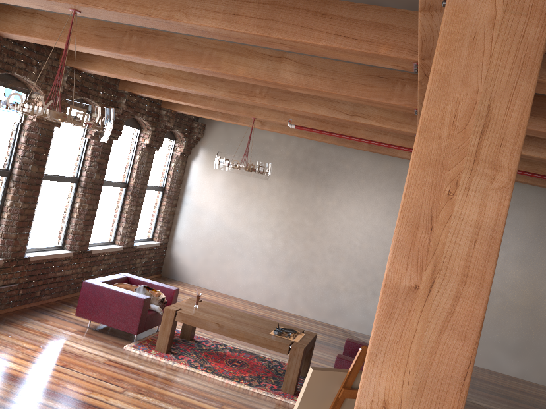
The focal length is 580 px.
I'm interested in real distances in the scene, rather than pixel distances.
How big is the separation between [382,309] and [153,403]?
4.49 m

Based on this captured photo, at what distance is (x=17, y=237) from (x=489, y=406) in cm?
656

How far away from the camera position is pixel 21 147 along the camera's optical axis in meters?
6.96

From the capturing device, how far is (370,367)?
5.65 feet

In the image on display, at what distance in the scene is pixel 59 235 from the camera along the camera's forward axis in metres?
8.28

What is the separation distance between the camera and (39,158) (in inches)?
282

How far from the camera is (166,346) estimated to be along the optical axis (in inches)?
278

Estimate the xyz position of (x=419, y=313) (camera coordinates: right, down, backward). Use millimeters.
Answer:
(419, 310, -1690)

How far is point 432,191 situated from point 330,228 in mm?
9231

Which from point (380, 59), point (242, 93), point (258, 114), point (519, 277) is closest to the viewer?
point (380, 59)

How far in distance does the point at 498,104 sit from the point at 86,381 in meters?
5.22

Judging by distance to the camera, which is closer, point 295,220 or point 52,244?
point 52,244

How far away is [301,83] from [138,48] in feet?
5.02

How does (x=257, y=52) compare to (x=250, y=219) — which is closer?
(x=257, y=52)

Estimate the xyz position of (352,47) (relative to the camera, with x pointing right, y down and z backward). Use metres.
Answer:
(0.44, -0.87, -3.22)

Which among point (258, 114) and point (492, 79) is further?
point (258, 114)

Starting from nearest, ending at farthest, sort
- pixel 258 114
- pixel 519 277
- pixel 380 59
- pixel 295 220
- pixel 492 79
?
pixel 492 79, pixel 380 59, pixel 258 114, pixel 519 277, pixel 295 220

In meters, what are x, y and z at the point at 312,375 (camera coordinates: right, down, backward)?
(0.17, 0.73, -2.55)

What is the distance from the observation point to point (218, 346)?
7.87 metres

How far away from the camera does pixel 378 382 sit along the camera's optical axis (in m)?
1.71

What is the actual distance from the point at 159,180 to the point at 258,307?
9.91ft

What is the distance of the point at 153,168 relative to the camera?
10.7 m

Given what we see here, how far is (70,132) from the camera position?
3.55 meters
